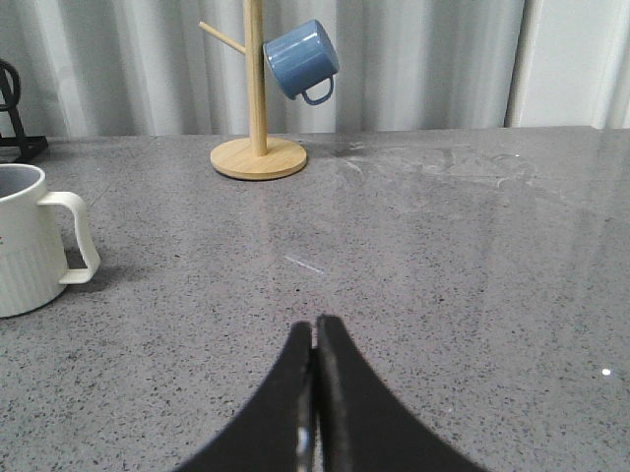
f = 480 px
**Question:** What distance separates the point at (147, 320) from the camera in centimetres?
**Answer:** 36 cm or so.

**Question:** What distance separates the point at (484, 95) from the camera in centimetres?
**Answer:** 76 cm or so.

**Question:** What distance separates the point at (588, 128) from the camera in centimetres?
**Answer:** 75 cm or so.

